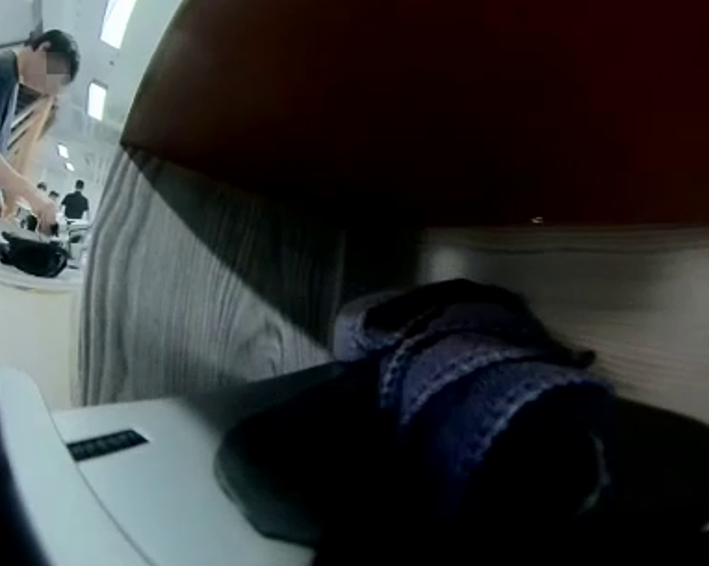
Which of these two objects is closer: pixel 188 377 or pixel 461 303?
pixel 461 303

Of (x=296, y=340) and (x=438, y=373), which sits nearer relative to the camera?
(x=438, y=373)

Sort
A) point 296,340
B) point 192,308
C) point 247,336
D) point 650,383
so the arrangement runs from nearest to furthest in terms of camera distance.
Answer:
point 650,383 → point 192,308 → point 247,336 → point 296,340

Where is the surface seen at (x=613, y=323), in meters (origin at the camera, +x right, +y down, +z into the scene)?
(0.104, 0.023, 0.087)

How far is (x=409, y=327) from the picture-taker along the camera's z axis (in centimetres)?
10.2

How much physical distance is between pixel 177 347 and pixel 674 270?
214 millimetres

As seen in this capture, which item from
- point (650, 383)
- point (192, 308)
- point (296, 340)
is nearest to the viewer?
point (650, 383)

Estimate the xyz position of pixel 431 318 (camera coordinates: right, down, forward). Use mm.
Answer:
(27, 13, 101)

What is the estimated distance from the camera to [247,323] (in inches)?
5.81

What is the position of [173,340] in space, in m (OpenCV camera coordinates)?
(-0.080, 0.027, 0.121)

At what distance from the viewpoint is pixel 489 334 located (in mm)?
90

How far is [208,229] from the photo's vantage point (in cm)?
12.5

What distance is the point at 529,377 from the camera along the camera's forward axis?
6.7 cm

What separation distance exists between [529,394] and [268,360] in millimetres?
134

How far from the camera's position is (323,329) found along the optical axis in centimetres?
18.7

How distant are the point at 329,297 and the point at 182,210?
100 millimetres

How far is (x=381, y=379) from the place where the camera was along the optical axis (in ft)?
0.31

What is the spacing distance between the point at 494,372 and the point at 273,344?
12.0 centimetres

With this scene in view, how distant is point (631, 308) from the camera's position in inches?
3.22

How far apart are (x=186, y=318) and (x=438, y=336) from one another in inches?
4.25

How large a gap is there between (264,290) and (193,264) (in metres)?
0.04

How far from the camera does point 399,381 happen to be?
9.3cm

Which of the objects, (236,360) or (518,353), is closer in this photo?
(518,353)
